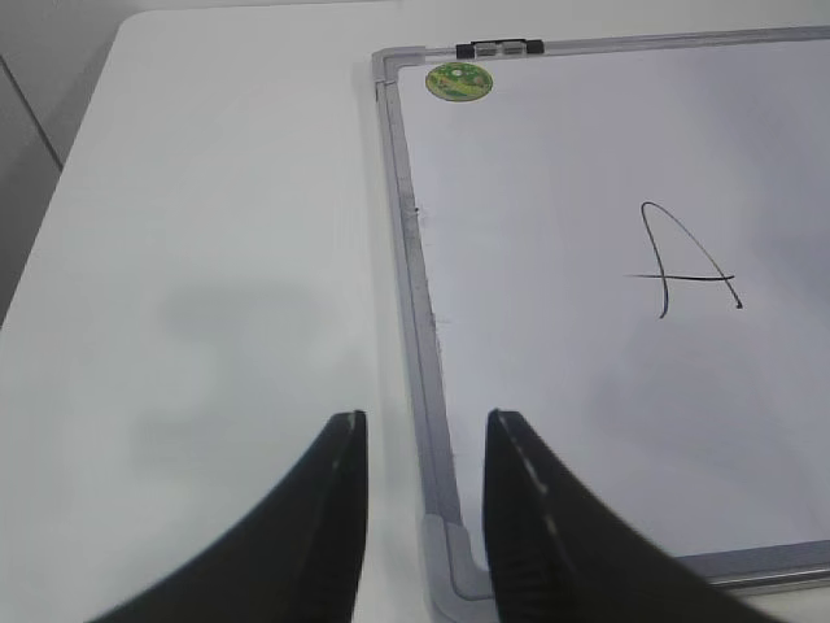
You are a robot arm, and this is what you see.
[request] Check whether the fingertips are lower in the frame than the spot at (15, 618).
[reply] no
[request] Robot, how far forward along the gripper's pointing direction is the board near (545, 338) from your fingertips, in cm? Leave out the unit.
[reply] 22.8
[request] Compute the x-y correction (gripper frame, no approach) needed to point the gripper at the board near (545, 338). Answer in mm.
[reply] right 70 / down 83
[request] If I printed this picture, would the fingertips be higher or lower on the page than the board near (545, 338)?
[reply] lower
